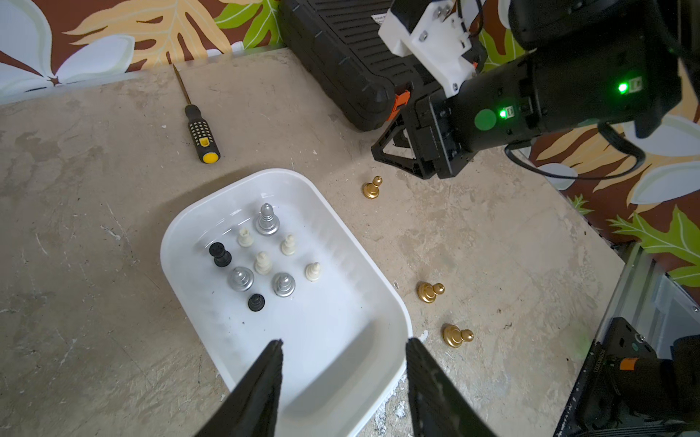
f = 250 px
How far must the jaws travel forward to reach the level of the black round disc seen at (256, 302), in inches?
about 5.4 inches
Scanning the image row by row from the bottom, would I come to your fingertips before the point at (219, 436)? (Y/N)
N
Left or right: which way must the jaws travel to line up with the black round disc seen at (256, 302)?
left
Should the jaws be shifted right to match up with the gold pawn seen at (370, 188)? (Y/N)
Y
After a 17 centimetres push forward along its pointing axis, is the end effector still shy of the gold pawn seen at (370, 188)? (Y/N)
Y
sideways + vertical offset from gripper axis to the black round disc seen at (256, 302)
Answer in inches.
left by 3.9 inches, then down by 4.5 inches
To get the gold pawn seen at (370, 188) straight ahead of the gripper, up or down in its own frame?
down
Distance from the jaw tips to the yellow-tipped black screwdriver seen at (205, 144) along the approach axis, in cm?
about 25.8 centimetres
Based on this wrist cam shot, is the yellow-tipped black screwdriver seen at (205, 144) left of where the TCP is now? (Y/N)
Y
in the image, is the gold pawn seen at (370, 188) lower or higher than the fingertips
higher
